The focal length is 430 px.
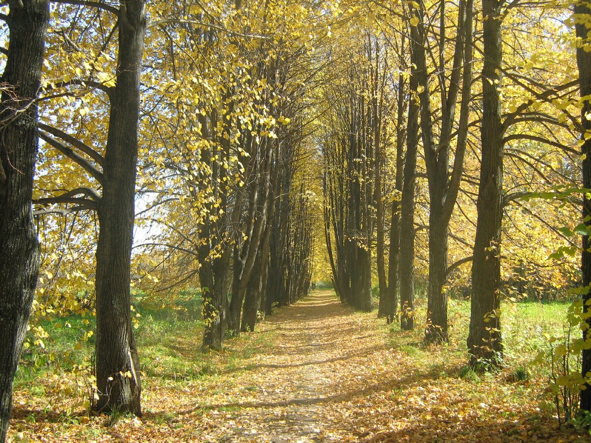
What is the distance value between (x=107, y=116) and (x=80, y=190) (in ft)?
10.2

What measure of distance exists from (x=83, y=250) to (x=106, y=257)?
2323 millimetres

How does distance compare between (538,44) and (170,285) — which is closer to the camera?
(538,44)

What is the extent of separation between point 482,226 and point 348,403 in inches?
152

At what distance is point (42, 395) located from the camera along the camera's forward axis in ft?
21.9

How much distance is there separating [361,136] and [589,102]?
704 inches

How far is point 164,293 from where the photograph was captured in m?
13.4

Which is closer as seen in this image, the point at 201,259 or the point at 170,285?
the point at 201,259

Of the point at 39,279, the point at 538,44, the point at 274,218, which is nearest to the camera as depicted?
the point at 39,279

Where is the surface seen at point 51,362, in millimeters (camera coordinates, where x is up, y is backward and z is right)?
(-2677, -8266, -4636)

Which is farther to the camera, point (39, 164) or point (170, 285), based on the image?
point (170, 285)

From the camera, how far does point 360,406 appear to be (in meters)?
7.02

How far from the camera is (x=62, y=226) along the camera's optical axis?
24.3 ft

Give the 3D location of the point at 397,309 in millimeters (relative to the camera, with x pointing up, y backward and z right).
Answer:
(-3733, -18438, 4319)

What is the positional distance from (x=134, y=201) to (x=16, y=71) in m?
2.44

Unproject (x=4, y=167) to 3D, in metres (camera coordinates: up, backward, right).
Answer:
(0.52, -4.18, -2.80)

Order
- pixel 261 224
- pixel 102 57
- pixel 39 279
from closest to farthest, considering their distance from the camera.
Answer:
1. pixel 102 57
2. pixel 39 279
3. pixel 261 224

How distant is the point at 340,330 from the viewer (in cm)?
1775

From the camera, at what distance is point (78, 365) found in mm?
6129

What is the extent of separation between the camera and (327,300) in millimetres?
46906

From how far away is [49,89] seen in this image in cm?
507

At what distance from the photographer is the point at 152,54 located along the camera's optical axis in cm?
934

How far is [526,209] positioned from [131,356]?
7635 millimetres
